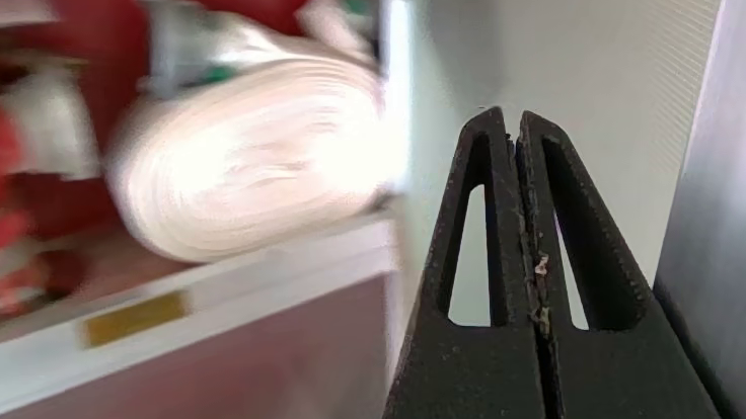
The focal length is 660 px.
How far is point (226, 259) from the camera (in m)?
0.68
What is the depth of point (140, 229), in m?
0.62
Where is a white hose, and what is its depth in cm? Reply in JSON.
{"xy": [248, 160], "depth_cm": 66.5}
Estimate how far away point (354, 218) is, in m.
0.75
